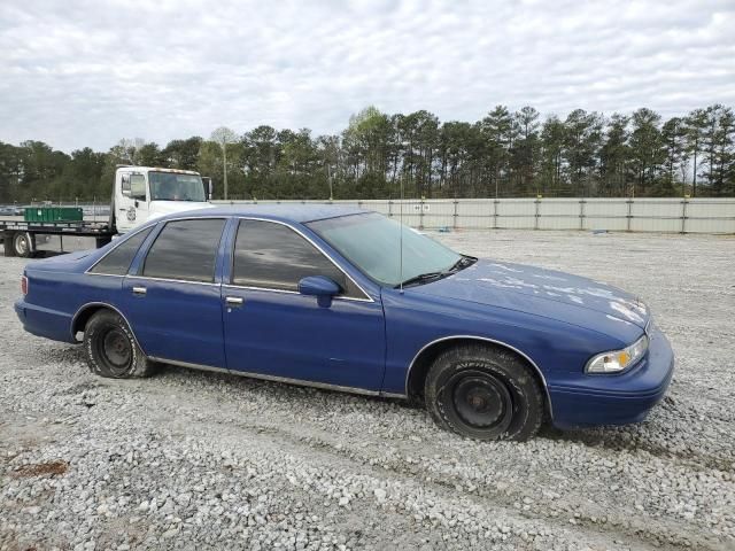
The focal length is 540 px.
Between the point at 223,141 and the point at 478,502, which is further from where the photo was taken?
the point at 223,141

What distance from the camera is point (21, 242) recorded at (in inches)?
610

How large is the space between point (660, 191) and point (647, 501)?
180 ft

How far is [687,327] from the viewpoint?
6469mm

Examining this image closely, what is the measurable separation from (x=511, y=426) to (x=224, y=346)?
2166 mm

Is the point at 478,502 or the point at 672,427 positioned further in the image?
the point at 672,427

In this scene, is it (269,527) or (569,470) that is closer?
(269,527)

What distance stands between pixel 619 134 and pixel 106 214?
180 feet

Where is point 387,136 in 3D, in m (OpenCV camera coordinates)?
(2.57, -17.85, 68.50)

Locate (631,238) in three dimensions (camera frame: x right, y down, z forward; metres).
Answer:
(11.17, -1.58, 22.69)

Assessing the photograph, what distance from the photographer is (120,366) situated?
4.73 meters

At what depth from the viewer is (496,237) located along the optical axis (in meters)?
23.5

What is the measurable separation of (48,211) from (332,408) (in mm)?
14889

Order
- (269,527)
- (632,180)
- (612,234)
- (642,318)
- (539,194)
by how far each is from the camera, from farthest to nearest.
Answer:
(632,180) > (539,194) > (612,234) > (642,318) > (269,527)

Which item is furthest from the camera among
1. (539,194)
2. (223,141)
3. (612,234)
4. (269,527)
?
(223,141)

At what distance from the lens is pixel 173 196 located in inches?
517

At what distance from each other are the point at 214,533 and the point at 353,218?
2.69 meters

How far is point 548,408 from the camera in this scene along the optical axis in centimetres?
330

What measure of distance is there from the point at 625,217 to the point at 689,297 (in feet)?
66.5

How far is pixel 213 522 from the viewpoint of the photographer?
8.70ft

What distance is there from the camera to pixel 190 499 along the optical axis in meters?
2.84

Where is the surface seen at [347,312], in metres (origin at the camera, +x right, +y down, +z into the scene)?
(-0.14, 0.25, 3.63)

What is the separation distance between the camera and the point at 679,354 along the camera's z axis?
5332 mm
